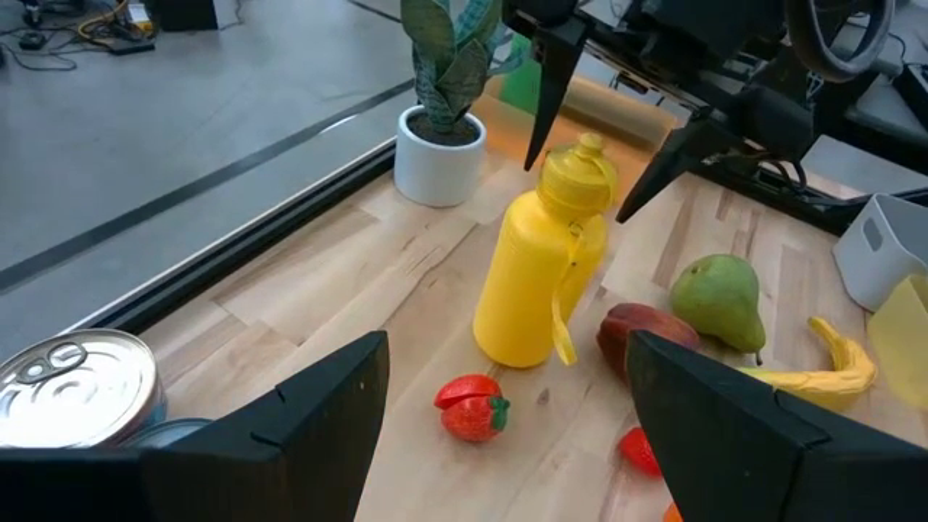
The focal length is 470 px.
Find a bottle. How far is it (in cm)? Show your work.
Location: (548, 253)
Edge pixels: (501, 236), (598, 263)
Apparent size = √((598 - 501)² + (263 - 236)²) = 101 px
Actual size ≈ 6.7 cm
Depth = focal length · actual size / apparent size = 470 · 6.7 / 101 = 31.2 cm
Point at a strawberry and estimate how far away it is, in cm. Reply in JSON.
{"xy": [635, 451], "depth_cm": 33.5}
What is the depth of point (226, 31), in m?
2.69
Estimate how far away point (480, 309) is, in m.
0.38
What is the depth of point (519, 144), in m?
0.61
